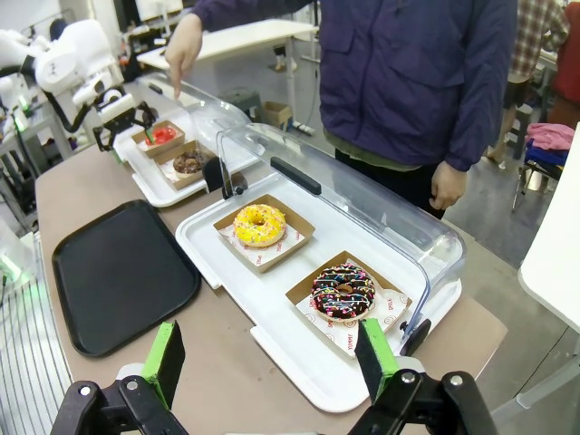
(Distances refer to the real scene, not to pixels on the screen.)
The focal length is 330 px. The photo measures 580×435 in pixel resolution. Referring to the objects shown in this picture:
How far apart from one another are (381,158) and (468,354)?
0.46m

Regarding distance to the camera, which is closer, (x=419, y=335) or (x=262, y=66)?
(x=419, y=335)

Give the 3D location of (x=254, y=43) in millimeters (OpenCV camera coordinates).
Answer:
(-215, -1069, 1731)

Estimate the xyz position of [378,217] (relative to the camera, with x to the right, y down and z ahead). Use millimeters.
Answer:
(101, -8, 368)

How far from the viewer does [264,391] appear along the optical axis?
1.322ft

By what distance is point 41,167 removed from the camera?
1488 millimetres

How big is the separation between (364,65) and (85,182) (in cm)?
79.1

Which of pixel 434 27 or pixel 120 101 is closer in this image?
pixel 434 27

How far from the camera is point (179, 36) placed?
0.54 m

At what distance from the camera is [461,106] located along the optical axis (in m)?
0.51

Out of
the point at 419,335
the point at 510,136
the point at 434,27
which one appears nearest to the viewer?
the point at 419,335

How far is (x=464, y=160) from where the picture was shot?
21.20 inches

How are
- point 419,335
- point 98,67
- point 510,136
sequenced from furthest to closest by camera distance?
1. point 510,136
2. point 98,67
3. point 419,335

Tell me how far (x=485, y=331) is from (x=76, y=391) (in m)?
0.53

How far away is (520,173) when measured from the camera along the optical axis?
1.92 m

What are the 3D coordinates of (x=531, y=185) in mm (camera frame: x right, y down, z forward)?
(1779, -285, 1954)

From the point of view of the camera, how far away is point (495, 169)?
2.18 metres

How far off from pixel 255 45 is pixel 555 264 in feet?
6.13

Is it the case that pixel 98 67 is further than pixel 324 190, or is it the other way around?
pixel 98 67

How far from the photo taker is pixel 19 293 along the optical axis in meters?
0.67

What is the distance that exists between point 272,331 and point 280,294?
68 millimetres

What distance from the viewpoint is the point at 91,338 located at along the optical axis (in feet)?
1.52

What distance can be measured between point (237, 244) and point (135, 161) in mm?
474
